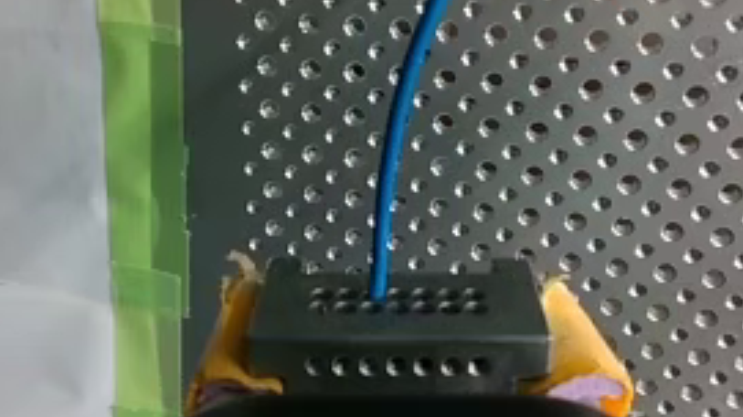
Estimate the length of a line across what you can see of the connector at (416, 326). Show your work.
Actual size ≈ 4.3 cm
Edges: (253, 326), (544, 326)
Apparent size = 544 - 253 = 291 px
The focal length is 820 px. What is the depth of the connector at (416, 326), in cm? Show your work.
Depth = focal length × actual size / apparent size = 820 × 4.3 / 291 = 12.1 cm
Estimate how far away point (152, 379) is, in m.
0.45
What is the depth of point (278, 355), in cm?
11.9
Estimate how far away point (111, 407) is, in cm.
46.6
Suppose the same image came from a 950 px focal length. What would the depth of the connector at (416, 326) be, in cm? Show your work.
Depth = focal length × actual size / apparent size = 950 × 4.3 / 291 = 14.0 cm
